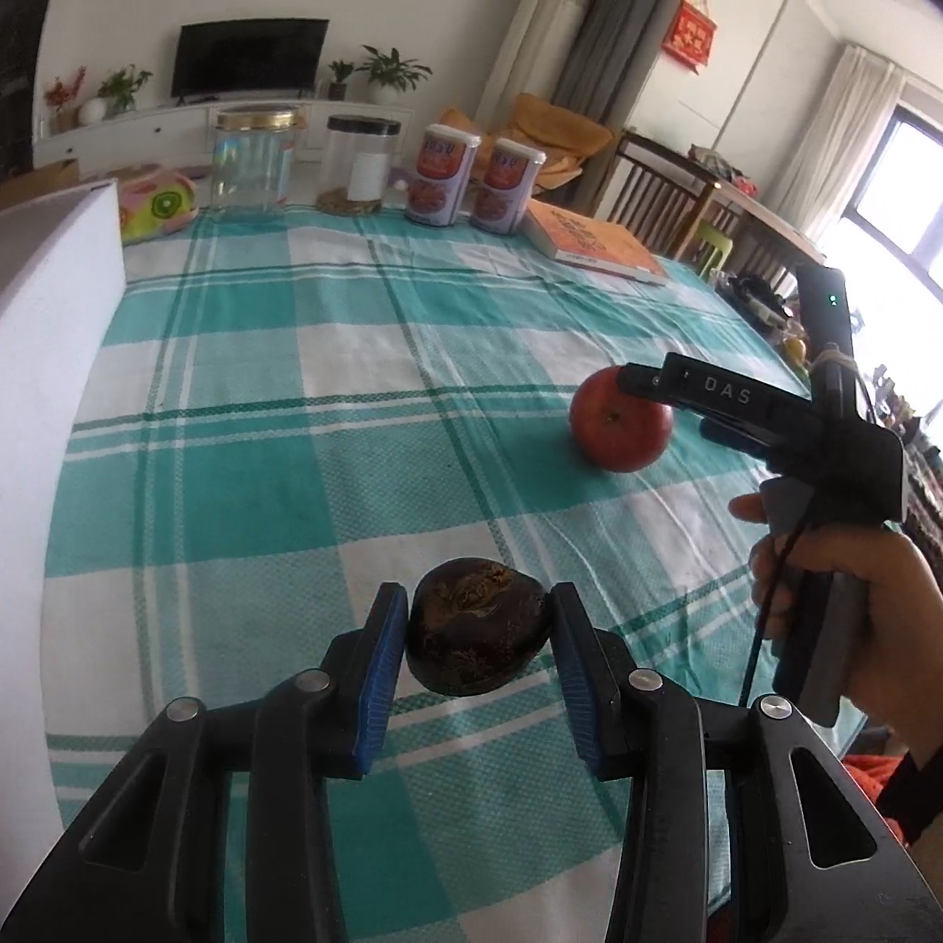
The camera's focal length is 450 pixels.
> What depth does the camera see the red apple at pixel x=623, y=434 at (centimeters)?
25.2 cm.
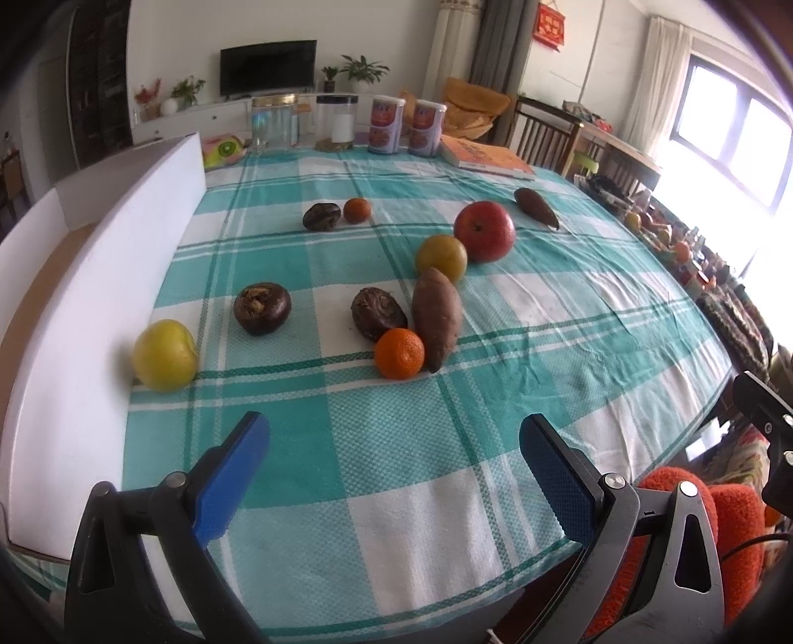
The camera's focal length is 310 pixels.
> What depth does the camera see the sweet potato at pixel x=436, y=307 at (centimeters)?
21.8 cm.
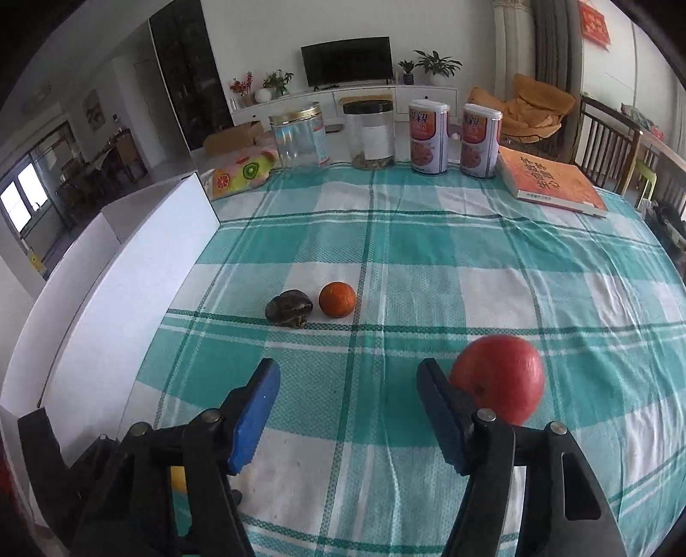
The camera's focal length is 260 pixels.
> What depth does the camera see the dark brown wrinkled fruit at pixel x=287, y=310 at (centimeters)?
21.4 cm.
